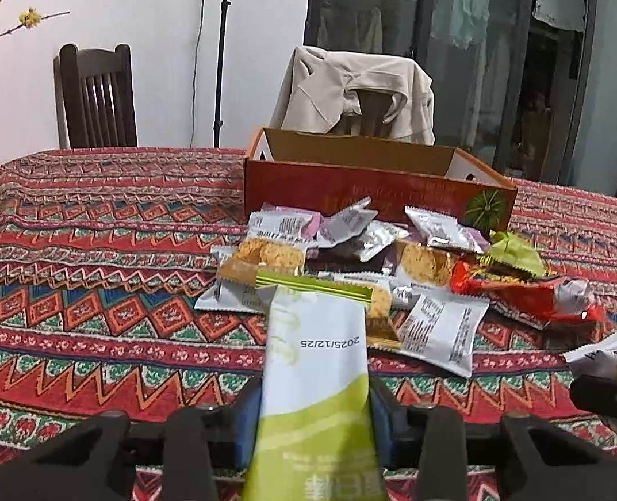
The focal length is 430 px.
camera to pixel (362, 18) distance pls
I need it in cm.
203.8 cm
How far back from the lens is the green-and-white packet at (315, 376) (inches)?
5.5 in
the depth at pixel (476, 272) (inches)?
14.0 in
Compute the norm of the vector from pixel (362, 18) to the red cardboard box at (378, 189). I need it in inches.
77.0 in
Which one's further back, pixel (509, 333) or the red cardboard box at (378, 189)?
the red cardboard box at (378, 189)
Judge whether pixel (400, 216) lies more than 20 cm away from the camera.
yes
